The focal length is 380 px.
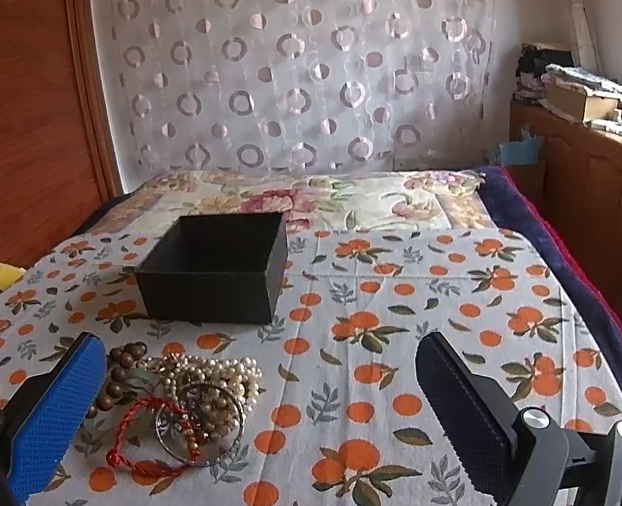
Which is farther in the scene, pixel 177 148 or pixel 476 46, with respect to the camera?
pixel 177 148

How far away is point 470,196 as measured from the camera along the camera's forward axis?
4.138 ft

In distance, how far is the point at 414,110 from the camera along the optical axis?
2028 millimetres

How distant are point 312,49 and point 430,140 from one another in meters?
0.848

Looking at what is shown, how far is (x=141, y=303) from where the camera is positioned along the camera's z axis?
0.381 m

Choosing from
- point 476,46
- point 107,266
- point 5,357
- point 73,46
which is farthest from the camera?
point 476,46

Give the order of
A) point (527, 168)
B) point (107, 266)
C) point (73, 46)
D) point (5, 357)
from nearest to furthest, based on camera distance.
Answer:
point (5, 357)
point (107, 266)
point (73, 46)
point (527, 168)

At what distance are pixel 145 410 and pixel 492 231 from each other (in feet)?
1.469

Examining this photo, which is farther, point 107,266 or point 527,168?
point 527,168

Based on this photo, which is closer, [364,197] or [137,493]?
[137,493]

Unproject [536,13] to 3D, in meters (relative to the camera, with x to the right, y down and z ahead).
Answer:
(1.410, -1.370, 1.654)

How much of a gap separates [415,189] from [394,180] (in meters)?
0.101

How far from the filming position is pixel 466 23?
1.742m

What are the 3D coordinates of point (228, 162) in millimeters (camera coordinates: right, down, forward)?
(-498, -549, 2250)

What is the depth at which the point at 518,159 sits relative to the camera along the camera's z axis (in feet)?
5.492

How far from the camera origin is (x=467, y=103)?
1958mm

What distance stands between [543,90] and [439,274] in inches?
75.00

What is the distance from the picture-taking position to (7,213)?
2.737ft

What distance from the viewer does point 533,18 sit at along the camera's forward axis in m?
1.675

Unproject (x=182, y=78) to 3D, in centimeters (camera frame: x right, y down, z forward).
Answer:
(-74.2, -103.4, 200.5)

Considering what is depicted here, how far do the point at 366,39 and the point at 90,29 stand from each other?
167.8 cm

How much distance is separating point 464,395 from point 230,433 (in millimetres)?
206

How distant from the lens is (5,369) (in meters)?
0.277
